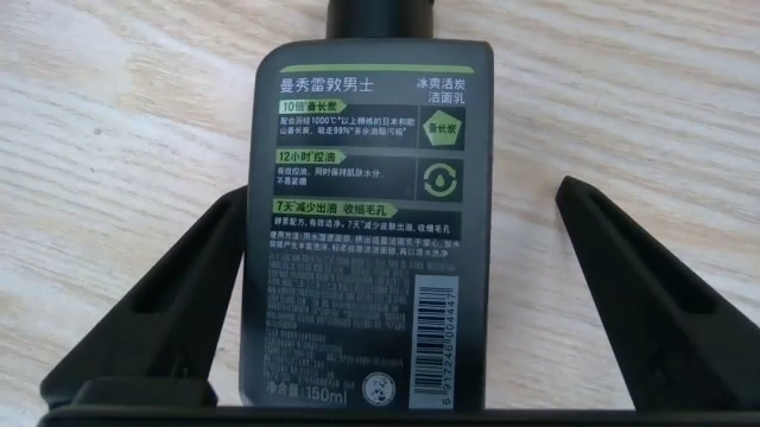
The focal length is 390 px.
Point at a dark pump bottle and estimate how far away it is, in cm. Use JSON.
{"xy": [365, 288], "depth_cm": 9.5}
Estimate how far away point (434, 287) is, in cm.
9.4
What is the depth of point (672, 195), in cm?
12.9
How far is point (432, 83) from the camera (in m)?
0.097
